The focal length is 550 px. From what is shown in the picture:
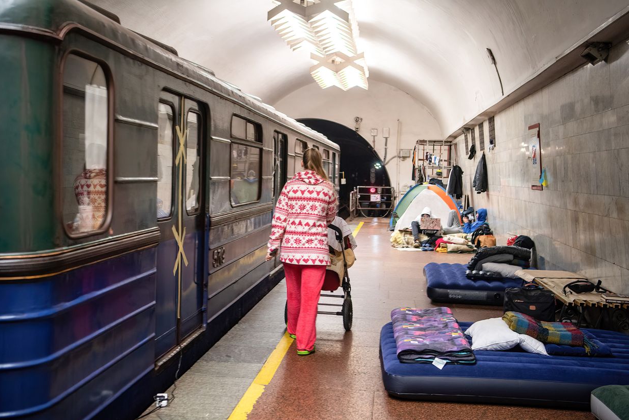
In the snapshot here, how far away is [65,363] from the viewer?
2767 mm

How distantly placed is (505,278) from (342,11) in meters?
4.69

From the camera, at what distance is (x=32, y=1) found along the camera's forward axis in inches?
103

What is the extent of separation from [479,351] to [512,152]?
22.2 ft

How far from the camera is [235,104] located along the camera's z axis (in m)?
5.80

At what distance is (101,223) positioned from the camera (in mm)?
3146

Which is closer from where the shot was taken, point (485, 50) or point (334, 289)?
point (334, 289)

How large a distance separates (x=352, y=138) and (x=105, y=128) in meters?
19.6

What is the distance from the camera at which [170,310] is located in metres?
4.23

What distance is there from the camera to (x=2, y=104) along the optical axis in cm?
257

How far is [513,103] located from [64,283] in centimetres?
922

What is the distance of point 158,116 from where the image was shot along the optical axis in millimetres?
3879

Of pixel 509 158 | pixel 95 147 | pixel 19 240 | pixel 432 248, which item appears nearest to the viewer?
pixel 19 240

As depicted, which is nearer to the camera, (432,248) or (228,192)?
(228,192)

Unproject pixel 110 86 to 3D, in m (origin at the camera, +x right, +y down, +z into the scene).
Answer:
(-1.19, -0.72, 3.21)

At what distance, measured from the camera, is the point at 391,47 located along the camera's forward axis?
14.4m

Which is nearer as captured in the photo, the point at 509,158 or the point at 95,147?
the point at 95,147

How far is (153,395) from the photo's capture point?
12.8 feet

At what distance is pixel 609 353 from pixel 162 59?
4100mm

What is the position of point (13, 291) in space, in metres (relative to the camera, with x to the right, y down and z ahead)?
(-1.41, 0.38, 2.57)

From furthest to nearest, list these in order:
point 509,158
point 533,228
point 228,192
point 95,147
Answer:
point 509,158 > point 533,228 > point 228,192 > point 95,147

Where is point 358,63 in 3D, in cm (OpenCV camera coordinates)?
(101, -335, 1253)

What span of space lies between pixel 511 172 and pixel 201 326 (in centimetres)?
752
